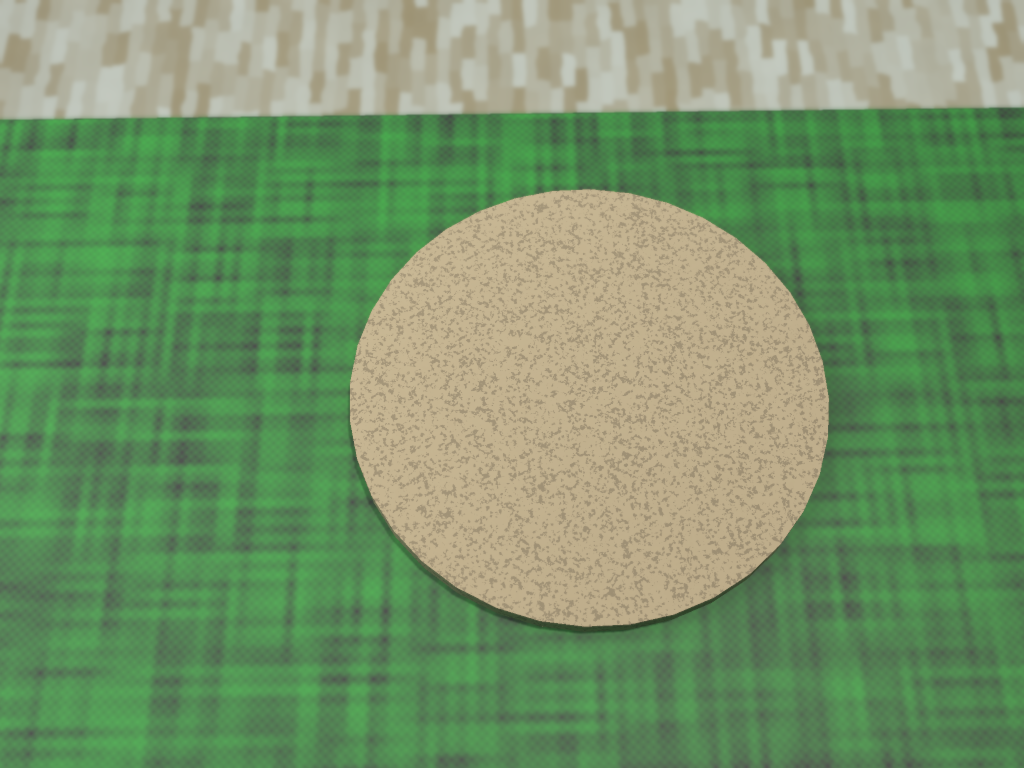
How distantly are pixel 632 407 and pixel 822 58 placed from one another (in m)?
1.048

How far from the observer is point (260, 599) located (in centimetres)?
23.2

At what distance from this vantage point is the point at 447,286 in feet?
0.838

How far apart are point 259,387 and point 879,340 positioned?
0.416 ft

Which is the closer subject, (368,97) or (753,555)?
(753,555)

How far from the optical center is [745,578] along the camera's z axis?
9.08 inches

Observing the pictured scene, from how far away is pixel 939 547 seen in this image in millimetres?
235

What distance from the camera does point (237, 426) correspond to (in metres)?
0.247

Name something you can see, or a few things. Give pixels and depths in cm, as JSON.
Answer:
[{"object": "coaster", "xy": [588, 410], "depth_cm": 24.3}]

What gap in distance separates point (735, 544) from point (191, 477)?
106 mm

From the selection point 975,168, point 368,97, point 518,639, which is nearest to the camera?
point 518,639

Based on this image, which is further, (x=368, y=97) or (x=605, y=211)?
(x=368, y=97)

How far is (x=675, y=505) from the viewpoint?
0.235 meters

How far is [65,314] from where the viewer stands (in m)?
0.258

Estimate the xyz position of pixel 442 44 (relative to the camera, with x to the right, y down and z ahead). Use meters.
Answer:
(-0.068, -0.332, 1.212)

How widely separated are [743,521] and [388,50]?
105.0cm

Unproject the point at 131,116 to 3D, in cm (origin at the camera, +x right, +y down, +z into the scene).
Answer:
(-36.2, -25.4, 117.7)

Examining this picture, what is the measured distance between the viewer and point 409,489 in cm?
23.7
